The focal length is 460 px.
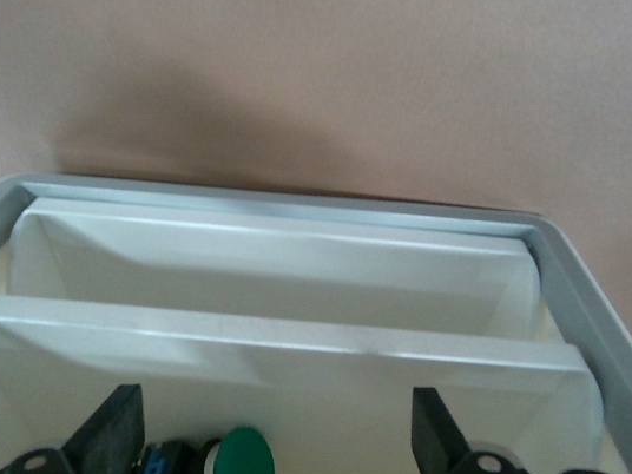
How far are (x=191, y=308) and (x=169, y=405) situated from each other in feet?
0.196

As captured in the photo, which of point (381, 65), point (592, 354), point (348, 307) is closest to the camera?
point (592, 354)

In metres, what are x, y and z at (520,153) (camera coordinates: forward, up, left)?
(0.217, 0.039, -0.097)

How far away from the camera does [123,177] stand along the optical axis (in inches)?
9.52

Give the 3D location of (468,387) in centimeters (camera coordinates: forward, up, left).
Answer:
(17.9, -5.9, -6.0)

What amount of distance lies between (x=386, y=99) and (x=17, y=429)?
0.757 ft

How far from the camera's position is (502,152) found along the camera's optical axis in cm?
21.8

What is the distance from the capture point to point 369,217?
0.227 m

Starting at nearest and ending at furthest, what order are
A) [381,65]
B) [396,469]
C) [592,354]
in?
[592,354] < [381,65] < [396,469]

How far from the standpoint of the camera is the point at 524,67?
7.60 inches

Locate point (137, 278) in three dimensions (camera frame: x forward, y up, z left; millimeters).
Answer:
(246, -23, 97)

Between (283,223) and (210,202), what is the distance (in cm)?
3.8

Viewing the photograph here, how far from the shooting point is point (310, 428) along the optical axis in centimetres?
21.1

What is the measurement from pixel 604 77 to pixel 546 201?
0.063m

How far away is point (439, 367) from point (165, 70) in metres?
0.172

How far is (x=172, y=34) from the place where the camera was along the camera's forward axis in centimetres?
19.5

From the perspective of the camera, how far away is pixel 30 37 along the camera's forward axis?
199 millimetres

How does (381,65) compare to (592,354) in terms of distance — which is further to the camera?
(381,65)

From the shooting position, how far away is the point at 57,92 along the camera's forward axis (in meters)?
0.214

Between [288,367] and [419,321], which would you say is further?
[419,321]

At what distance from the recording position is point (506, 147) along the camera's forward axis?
8.50 inches

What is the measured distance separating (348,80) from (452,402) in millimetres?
143
